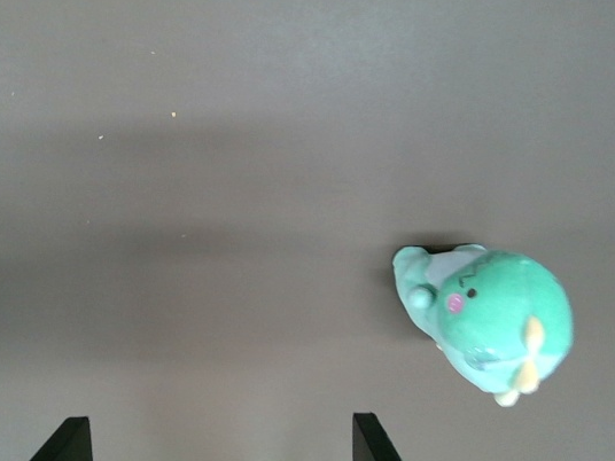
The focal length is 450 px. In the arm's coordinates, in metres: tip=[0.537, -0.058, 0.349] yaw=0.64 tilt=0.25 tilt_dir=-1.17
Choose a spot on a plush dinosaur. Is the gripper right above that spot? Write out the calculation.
Plush dinosaur: pixel (487, 322)
Spot straight below the gripper: (257, 202)
Error right in the image ~ 0.189 m
Error up in the image ~ -0.059 m
Image right, in the arm's axes = (cos(yaw), sin(yaw)) = (cos(0.64), sin(0.64)) = (0.802, 0.597)
Image up, in the arm's axes = (-sin(yaw), cos(yaw)) = (-0.597, 0.802)
Move = error right * image right + error up * image up = 0.189 * (0.802, 0.597) + (-0.059) * (-0.597, 0.802) = (0.187, 0.066) m
Goal = tip + move = (0.537, -0.058) + (0.187, 0.066) = (0.724, 0.008) m
Length of the move = sqrt(0.187**2 + 0.066**2) = 0.198 m
Lined up (within 0.02 m)? 0.198 >= 0.02, so no
